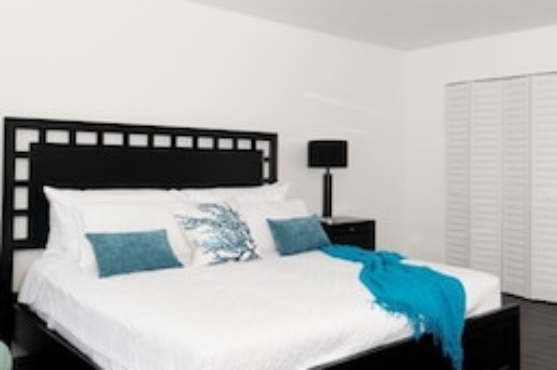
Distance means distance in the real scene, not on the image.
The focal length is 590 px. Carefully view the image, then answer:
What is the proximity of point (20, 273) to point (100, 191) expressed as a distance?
75 centimetres

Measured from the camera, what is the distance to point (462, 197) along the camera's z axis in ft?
20.6

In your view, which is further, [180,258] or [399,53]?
[399,53]

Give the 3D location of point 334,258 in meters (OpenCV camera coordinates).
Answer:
(0.38, 0.48, 3.96)

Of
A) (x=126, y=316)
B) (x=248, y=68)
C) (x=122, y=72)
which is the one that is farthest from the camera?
(x=248, y=68)

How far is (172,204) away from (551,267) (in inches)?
147

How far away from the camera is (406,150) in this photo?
6.79 meters

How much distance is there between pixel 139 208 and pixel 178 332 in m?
1.55

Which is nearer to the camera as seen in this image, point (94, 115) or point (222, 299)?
point (222, 299)

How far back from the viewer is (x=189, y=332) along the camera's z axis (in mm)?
2360

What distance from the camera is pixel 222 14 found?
501cm

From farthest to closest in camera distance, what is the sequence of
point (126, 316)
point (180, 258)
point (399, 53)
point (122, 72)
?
point (399, 53) > point (122, 72) > point (180, 258) > point (126, 316)

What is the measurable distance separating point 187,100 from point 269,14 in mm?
1110

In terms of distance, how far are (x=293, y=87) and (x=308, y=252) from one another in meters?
1.99

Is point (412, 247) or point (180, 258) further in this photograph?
point (412, 247)

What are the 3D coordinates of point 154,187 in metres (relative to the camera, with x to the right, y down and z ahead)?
(-0.93, 0.00, 4.47)

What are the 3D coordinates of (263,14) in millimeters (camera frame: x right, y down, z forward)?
(-134, -1540, 5141)

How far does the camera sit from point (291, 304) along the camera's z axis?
2772 mm

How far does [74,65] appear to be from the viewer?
4.19m

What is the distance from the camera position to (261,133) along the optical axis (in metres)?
5.30

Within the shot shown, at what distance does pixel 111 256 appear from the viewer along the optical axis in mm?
3375

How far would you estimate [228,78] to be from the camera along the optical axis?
509cm

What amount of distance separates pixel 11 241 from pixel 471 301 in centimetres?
289
